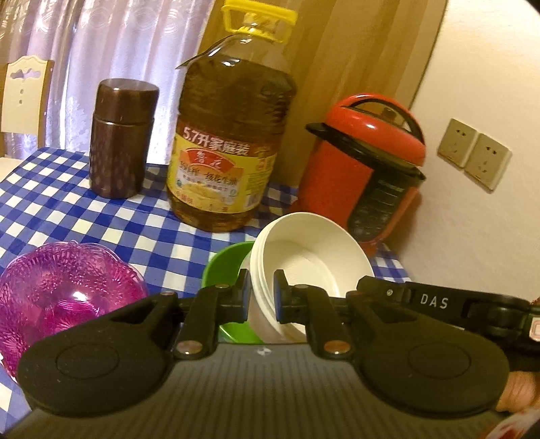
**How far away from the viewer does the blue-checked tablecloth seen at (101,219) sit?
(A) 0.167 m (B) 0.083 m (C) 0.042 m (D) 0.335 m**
(D)

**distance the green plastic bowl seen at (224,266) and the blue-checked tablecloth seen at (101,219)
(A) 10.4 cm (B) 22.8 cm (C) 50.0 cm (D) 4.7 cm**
(B)

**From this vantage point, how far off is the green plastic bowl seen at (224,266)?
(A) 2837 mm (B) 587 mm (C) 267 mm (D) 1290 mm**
(C)

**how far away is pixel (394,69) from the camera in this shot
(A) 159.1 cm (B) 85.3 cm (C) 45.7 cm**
(C)

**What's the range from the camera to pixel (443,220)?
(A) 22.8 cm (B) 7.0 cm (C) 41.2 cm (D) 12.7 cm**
(C)

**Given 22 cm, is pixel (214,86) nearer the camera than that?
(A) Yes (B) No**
(B)

